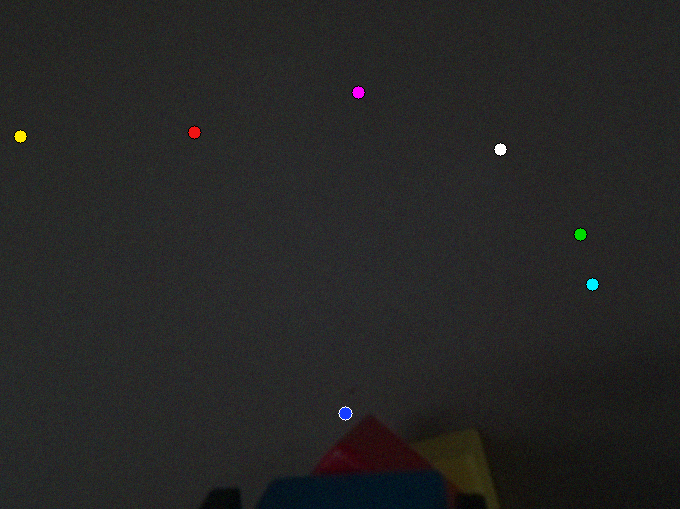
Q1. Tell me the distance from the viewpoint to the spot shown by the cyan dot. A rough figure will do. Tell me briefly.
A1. Maybe 268 mm.

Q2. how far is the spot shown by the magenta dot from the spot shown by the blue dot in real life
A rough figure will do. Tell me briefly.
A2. ~145 mm

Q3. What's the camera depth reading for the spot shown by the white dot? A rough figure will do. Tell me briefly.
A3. That's 281 mm.

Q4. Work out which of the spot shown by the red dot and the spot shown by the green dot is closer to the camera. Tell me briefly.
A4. Going with the spot shown by the green dot.

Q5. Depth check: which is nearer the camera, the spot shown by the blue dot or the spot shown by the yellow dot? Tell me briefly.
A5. The spot shown by the blue dot, I think.

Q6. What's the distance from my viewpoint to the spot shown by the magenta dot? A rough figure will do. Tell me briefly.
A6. Depth: 298 mm.

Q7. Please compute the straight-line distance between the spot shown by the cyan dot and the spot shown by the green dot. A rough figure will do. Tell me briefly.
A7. ~22 mm

